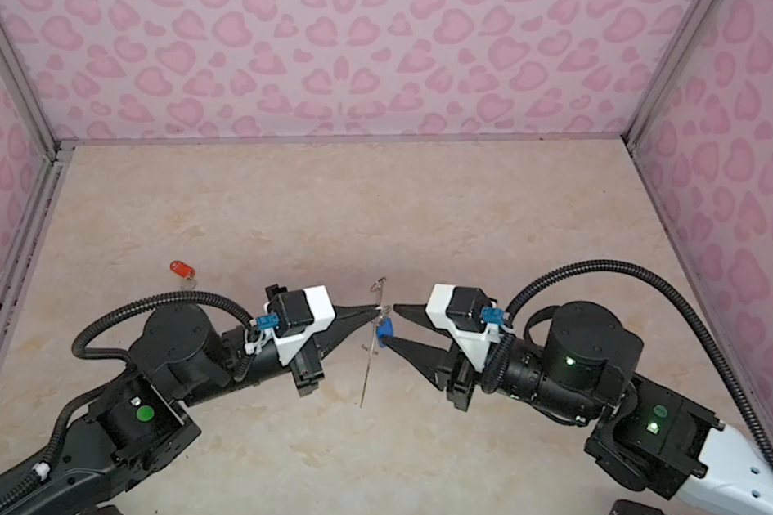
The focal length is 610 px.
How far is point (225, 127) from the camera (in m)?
1.244
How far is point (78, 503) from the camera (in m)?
0.504
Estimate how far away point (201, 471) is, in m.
0.836
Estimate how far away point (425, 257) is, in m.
1.053
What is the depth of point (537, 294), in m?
0.518
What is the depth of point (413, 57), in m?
1.119
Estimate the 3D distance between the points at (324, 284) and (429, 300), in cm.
48.6
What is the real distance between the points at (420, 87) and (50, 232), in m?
0.735
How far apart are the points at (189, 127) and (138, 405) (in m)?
0.770
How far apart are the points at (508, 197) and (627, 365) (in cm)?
68.0
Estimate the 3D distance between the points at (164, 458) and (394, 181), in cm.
73.4
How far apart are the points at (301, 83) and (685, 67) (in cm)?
69.2
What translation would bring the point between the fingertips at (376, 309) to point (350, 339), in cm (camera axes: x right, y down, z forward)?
-2.5, 3.3, 1.1
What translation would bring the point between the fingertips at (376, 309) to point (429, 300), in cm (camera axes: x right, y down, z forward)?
4.1, -2.0, -6.2
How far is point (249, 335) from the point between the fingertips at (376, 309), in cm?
15.6
